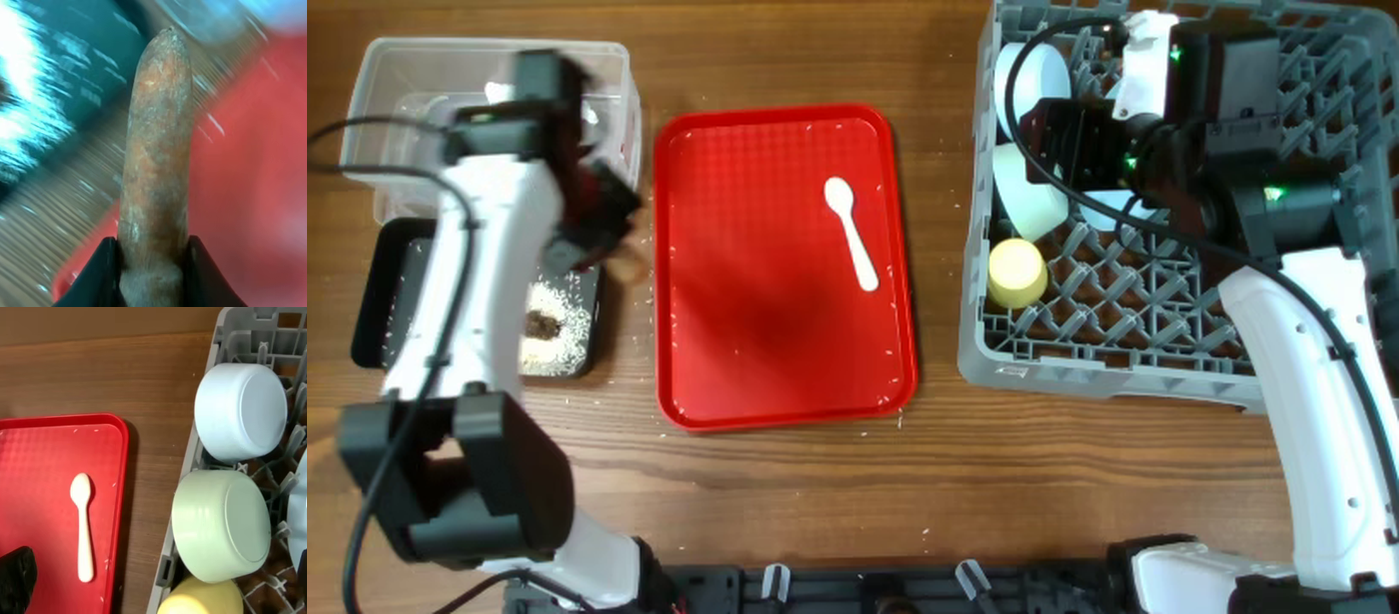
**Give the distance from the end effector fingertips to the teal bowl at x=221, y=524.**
roughly 15.3 centimetres

